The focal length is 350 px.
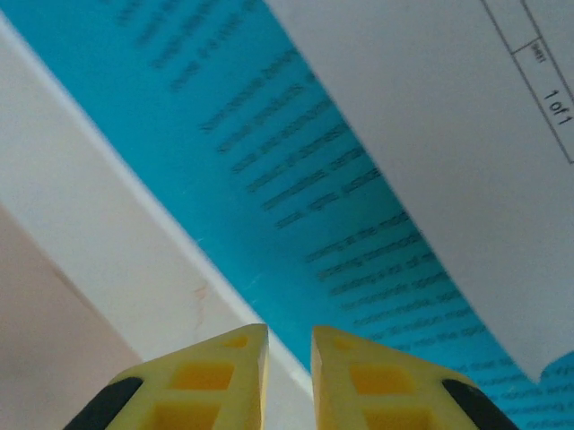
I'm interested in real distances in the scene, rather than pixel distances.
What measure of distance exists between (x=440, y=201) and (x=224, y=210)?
0.185 ft

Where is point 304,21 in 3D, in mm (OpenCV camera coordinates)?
(4, -38, 69)

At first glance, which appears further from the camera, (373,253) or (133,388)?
(373,253)

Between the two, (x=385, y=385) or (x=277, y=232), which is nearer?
(x=385, y=385)

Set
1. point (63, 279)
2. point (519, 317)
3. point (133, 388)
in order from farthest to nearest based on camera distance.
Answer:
point (63, 279)
point (519, 317)
point (133, 388)

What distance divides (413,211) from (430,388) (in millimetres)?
37

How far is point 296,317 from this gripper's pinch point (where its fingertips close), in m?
0.017

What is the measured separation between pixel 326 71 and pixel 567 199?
0.175ft

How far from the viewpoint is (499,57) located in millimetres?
60

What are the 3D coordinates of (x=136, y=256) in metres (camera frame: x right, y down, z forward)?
(-0.052, 0.015, 0.123)

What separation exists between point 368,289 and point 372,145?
4.1 centimetres

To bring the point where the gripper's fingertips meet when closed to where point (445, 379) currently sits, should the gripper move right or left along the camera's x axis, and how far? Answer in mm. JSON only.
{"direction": "right", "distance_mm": 28}

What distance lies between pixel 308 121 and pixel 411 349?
0.233ft

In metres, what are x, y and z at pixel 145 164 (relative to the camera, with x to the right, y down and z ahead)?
(-0.041, -0.015, 0.102)

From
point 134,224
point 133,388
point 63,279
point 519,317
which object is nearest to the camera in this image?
point 133,388

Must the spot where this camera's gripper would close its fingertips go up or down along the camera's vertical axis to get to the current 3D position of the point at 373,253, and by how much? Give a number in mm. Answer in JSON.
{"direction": "up", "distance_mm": 24}

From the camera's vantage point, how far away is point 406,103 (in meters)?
0.069

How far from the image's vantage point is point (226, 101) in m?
0.084

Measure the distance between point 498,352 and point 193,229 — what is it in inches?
3.59

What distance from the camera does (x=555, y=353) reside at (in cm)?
8.5

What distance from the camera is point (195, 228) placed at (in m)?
0.107

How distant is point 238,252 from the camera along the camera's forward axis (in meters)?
0.106

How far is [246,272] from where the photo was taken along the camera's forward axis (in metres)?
0.109

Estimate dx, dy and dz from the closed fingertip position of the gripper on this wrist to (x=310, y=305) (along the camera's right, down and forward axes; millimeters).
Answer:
(6, -7, 12)

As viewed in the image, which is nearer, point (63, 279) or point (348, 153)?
point (348, 153)

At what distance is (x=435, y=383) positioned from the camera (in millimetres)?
62

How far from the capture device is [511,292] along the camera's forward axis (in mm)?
81
